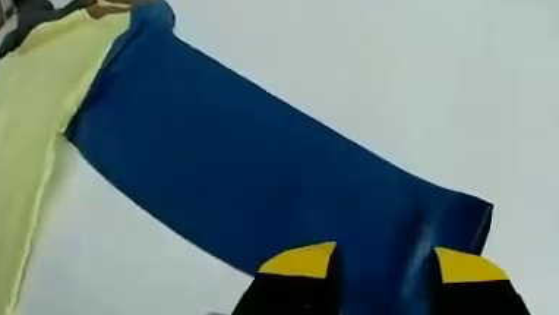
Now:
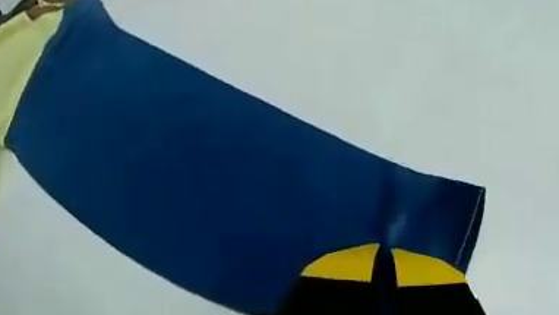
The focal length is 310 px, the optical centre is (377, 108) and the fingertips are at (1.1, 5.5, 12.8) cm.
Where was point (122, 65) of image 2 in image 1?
[185, 74]
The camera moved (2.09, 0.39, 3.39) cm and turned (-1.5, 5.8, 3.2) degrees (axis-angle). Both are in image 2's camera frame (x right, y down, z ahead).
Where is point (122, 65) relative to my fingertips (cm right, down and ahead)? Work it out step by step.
Same point in image 1: (185, 74)
Lens distortion: too large to triangulate
Depth by eye ≈ 15.3 cm
Right of the camera ≈ -17.1 cm
Down from the camera ≈ -2.9 cm
From the fingertips = (right, down, depth) − fingertips = (-17.1, -2.9, 15.3) − (1.1, 5.5, 12.8) = (-18.2, -8.4, 2.5) cm
Between the fingers? no
